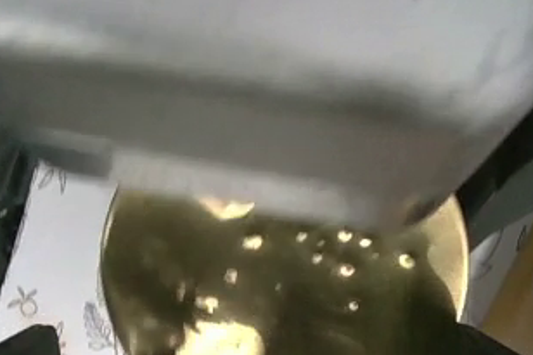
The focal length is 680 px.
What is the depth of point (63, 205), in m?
0.22
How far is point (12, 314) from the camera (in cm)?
22.8
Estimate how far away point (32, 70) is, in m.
0.04
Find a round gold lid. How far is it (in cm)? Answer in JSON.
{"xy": [279, 331], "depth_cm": 15.1}
